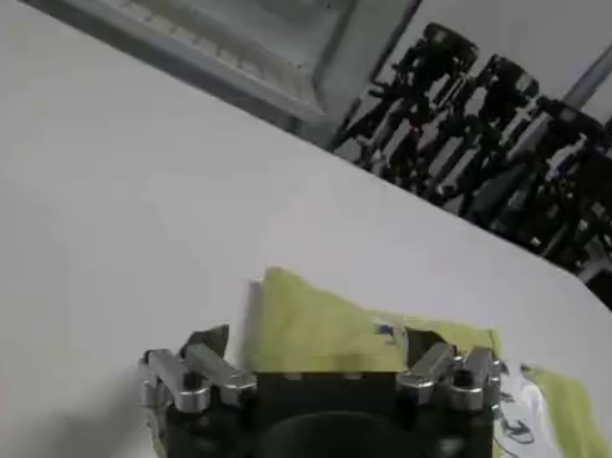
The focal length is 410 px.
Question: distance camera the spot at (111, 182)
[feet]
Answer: roughly 1.0 ft

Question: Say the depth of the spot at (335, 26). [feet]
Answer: roughly 4.2 ft

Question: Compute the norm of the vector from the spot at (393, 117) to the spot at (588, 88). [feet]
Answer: roughly 3.6 ft

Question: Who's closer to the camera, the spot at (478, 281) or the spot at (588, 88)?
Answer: the spot at (478, 281)

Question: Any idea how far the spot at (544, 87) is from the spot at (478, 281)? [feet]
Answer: roughly 5.2 ft

